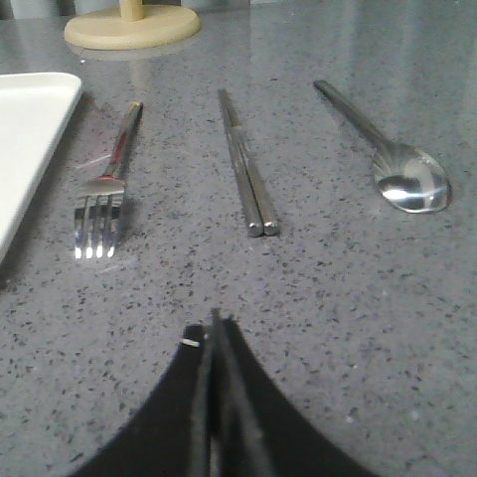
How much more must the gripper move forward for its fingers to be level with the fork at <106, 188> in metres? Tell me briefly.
0.137 metres.
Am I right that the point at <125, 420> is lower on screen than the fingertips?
Yes.
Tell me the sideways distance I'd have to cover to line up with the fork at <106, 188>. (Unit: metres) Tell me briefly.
Estimate: 0.053 metres to the left.
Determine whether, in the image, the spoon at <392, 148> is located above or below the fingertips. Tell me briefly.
The spoon at <392, 148> appears above the fingertips in the image.
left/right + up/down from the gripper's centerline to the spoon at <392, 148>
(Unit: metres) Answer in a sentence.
Slide 0.105 metres to the right and 0.013 metres up.
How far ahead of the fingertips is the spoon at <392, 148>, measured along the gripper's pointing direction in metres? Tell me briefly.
Roughly 0.188 metres.
